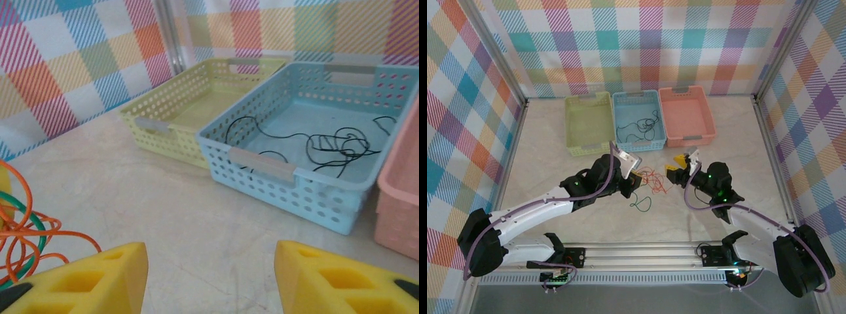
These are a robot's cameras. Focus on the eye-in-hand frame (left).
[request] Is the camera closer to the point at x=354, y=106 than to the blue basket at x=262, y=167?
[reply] No
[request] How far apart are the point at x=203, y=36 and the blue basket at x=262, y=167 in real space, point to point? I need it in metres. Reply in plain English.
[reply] Roughly 0.600 m.
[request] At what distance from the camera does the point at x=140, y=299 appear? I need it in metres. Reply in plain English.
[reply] 0.088 m, roughly.
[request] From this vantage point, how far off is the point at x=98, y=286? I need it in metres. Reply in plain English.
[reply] It's 0.063 m away.
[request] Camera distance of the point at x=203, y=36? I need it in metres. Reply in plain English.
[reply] It's roughly 0.743 m from the lens.
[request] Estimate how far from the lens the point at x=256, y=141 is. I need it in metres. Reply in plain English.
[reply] Close to 0.443 m.
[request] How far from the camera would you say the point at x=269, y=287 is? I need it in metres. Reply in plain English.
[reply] Depth: 0.248 m.
